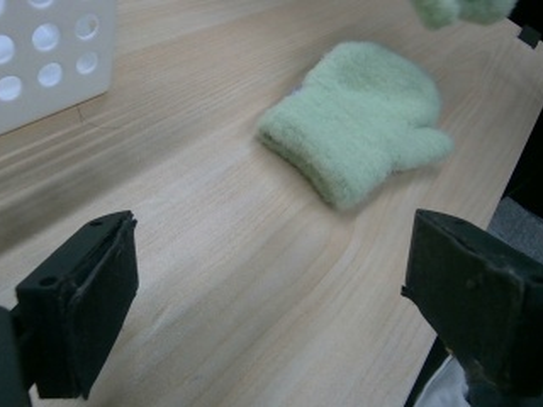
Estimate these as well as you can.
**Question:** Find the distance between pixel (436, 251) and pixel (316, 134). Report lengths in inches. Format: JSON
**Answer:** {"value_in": 3.9}

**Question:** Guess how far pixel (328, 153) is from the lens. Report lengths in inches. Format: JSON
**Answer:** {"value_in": 6.6}

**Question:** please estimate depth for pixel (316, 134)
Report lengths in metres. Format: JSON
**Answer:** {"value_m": 0.172}

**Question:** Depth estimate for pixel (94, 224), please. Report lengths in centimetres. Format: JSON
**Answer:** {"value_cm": 8.4}

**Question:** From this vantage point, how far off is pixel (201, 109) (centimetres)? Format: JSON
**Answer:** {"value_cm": 17.5}

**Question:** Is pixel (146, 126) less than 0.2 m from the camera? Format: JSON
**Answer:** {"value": true}

